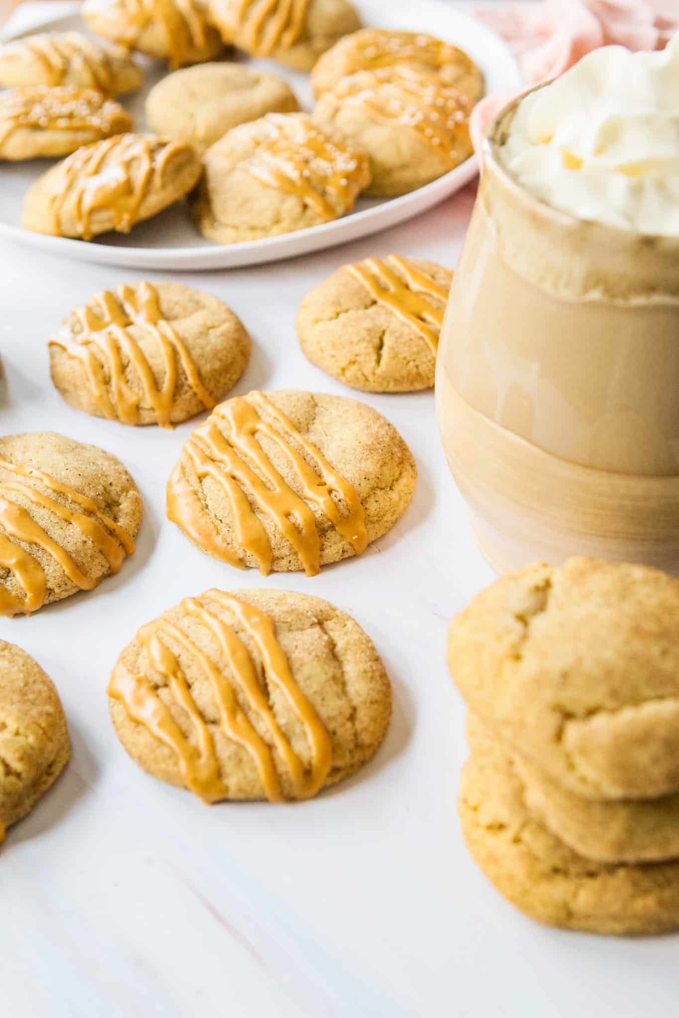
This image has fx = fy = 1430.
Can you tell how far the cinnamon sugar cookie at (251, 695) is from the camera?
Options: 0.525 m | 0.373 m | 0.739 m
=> 0.373 m
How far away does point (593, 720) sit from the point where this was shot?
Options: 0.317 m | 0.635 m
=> 0.317 m
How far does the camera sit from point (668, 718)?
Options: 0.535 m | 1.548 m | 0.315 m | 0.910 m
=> 0.315 m
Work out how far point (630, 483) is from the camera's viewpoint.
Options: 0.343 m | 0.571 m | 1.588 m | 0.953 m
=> 0.343 m
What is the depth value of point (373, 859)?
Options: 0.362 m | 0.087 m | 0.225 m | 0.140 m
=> 0.362 m
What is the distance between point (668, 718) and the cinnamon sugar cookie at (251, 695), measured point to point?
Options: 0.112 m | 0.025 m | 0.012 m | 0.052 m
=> 0.112 m
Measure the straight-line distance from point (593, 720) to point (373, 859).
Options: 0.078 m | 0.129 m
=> 0.078 m
